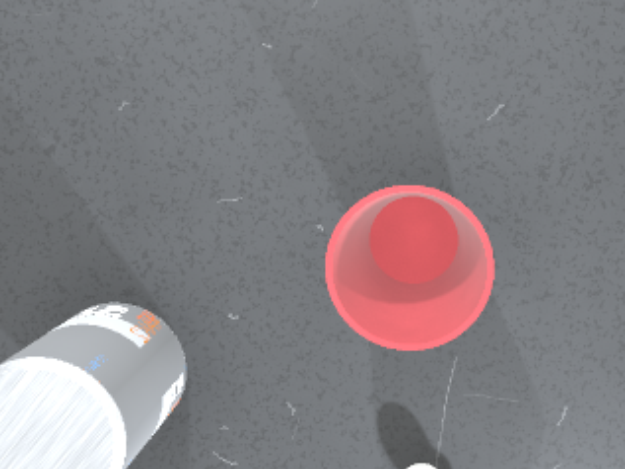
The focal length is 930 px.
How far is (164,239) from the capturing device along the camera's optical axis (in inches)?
20.26

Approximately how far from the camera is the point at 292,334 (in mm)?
514

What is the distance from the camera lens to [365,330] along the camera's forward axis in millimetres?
424

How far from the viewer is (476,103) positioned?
48.1 cm

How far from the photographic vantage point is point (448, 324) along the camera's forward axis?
42.9cm

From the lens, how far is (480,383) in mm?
504

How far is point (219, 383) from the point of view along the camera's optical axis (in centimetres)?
52.4

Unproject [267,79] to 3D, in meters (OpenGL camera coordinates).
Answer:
(-0.022, 0.080, -0.493)

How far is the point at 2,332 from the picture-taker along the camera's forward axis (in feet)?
1.757
